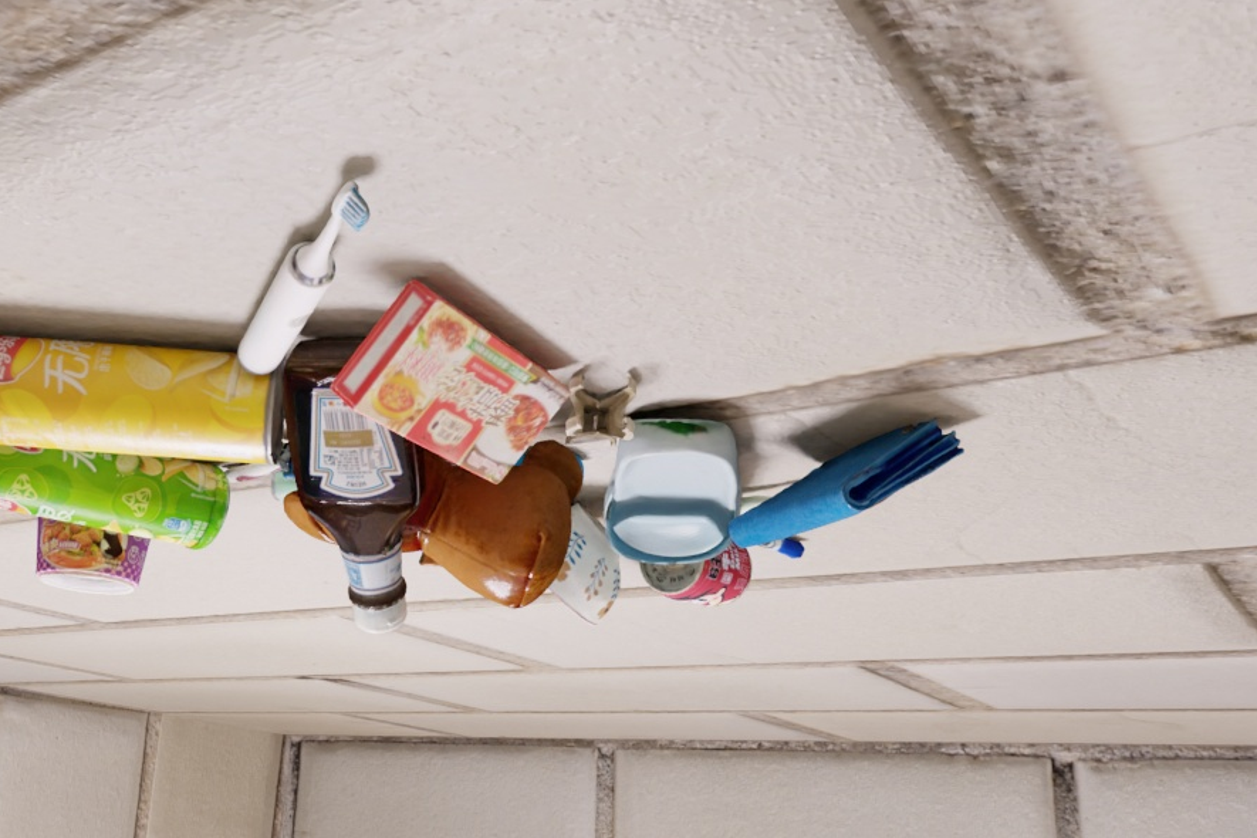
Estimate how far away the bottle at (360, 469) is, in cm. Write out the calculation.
Edge pixels: (345, 340), (369, 633)
Physical span parallel to the image plane: about 18.1 cm
Span in pixels = sqrt((369 - 345)^2 + (633 - 340)^2) = 294 px
Focal length: about 1300 px
Distance = focal length * physical span / span in pixels = 1300 * 18.1 / 294 = 80.0 cm
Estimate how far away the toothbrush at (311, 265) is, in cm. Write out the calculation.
Edge pixels: (357, 182), (246, 370)
Physical span parallel to the image plane: about 11.3 cm
Span in pixels = sqrt((357 - 246)^2 + (370 - 182)^2) = 218 px
Distance = focal length * physical span / span in pixels = 1300 * 11.3 / 218 = 67.4 cm
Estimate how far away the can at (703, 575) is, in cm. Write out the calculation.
Edge pixels: (646, 581), (751, 559)
Physical span parallel to the image plane: about 9.1 cm
Span in pixels = sqrt((751 - 646)^2 + (581 - 559)^2) = 107 px
Distance = focal length * physical span / span in pixels = 1300 * 9.1 / 107 = 110.6 cm
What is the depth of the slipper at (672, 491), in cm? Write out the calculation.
Edge pixels: (672, 418), (672, 563)
Physical span parallel to the image plane: about 10.5 cm
Span in pixels = 563 - 418 = 145 px
Distance = focal length * physical span / span in pixels = 1300 * 10.5 / 145 = 94.1 cm
